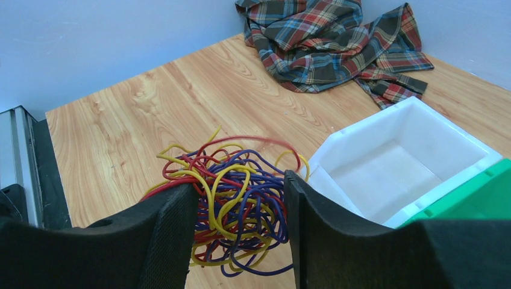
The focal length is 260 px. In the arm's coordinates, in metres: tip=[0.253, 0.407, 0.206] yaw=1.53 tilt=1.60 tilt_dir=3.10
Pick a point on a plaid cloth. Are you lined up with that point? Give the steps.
Plaid cloth: at (320, 50)
Where the gripper would land if lowered vertically: (242, 177)
Gap right in the picture ≈ 0.133 m
Gap up in the picture ≈ 0.398 m
Picture right, in the arm's axes = (cos(yaw), sin(yaw)) = (cos(1.53), sin(1.53)) = (0.041, 0.999)
Picture up, in the arm's axes = (-sin(yaw), cos(yaw)) = (-0.999, 0.041)
Move = gap right * picture right + gap up * picture up = 0.133 * (0.041, 0.999) + 0.398 * (-0.999, 0.041) = (-0.392, 0.149) m
Goal = tip + move = (0.253, 0.407) + (-0.392, 0.149) = (-0.139, 0.556) m
Length of the move = sqrt((-0.392)^2 + 0.149^2) = 0.419 m
Lined up (within 0.02 m)? 0.419 >= 0.02, so no
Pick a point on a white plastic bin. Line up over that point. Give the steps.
White plastic bin: at (395, 161)
Where the gripper would land if lowered vertically: (242, 177)
Gap right in the picture ≈ 0.204 m
Gap up in the picture ≈ 0.146 m
Picture right, in the arm's axes = (cos(yaw), sin(yaw)) = (cos(1.53), sin(1.53)) = (0.041, 0.999)
Picture up, in the arm's axes = (-sin(yaw), cos(yaw)) = (-0.999, 0.041)
Move = gap right * picture right + gap up * picture up = 0.204 * (0.041, 0.999) + 0.146 * (-0.999, 0.041) = (-0.137, 0.210) m
Goal = tip + move = (0.253, 0.407) + (-0.137, 0.210) = (0.116, 0.617) m
Length of the move = sqrt((-0.137)^2 + 0.210^2) = 0.251 m
Lined up before the move (within 0.02 m)? 0.251 >= 0.02, so no
